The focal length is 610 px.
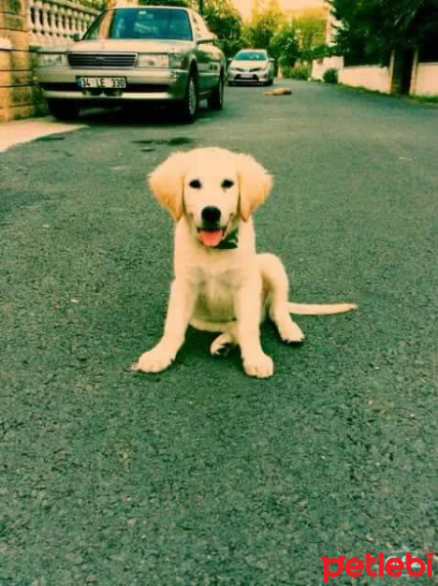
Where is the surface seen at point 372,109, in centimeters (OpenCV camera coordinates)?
(408, -485, 1609)

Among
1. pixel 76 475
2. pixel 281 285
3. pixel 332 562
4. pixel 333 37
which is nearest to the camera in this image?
pixel 332 562

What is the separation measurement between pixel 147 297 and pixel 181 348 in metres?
0.70

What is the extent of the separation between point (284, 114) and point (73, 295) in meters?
11.2

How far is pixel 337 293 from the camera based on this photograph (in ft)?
11.8

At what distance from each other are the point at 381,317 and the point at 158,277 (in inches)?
54.0

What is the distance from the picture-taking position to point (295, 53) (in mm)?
75875

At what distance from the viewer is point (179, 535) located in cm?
171

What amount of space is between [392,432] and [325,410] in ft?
0.88

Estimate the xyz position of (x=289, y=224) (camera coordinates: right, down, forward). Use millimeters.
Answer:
(590, -573, 5059)

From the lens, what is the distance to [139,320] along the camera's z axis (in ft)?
10.4

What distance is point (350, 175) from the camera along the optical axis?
7020mm

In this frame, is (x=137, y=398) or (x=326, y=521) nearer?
(x=326, y=521)

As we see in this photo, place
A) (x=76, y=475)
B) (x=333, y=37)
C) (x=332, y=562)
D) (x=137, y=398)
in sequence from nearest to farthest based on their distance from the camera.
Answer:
(x=332, y=562), (x=76, y=475), (x=137, y=398), (x=333, y=37)

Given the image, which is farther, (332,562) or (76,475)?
(76,475)

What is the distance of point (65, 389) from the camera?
8.18 ft

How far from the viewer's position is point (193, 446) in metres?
2.12

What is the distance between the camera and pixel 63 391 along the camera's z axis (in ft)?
8.13

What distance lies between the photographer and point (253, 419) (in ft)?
7.49

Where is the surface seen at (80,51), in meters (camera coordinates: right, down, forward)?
(-2.33, -4.07, 10.23)

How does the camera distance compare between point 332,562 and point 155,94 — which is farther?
point 155,94

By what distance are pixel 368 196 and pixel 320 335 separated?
3.36 metres

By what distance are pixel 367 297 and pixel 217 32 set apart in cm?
5803
